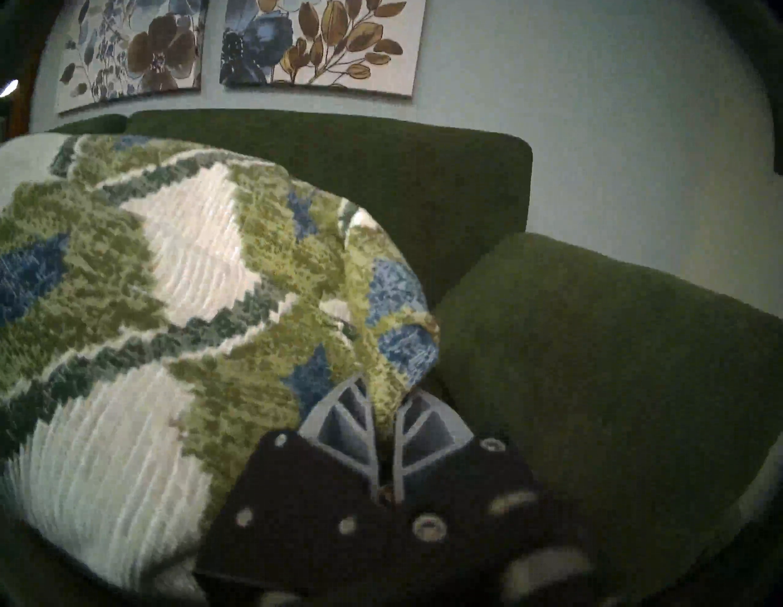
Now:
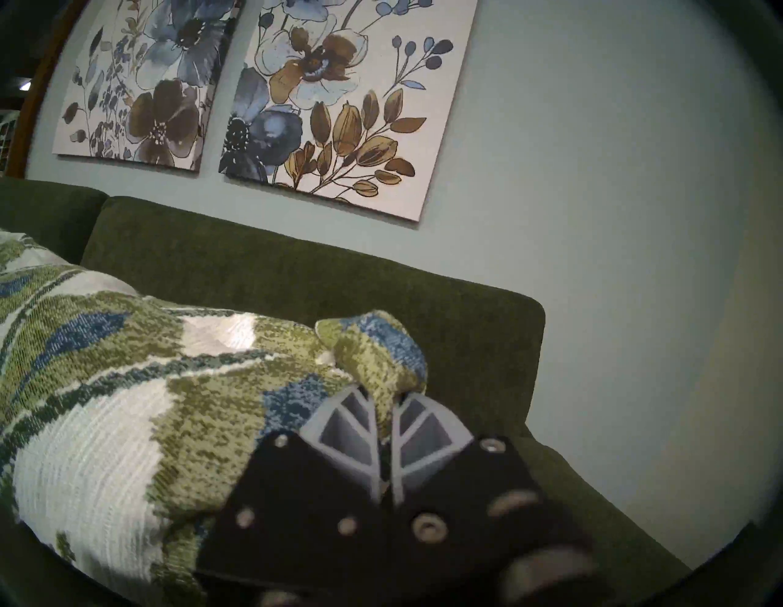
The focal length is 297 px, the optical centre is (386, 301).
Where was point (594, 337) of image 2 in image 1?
[587, 194]
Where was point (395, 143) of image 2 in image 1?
[381, 27]
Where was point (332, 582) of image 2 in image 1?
on the gripper
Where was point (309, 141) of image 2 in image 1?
[300, 38]
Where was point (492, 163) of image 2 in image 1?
[474, 36]
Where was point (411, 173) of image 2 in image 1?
[399, 51]
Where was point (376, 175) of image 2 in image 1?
[366, 58]
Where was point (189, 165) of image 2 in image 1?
[191, 83]
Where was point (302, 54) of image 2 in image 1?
out of view
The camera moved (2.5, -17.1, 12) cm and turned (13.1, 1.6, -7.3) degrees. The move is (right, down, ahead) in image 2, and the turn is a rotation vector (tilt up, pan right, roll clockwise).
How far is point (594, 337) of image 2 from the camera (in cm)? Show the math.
Match in image 1: (587, 194)
Lens distortion: too large to triangulate
Depth by eye: about 89.3 cm
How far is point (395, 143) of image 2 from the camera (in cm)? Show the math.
Match in image 1: (381, 27)
Lens distortion: too large to triangulate
Depth by eye: about 78.2 cm
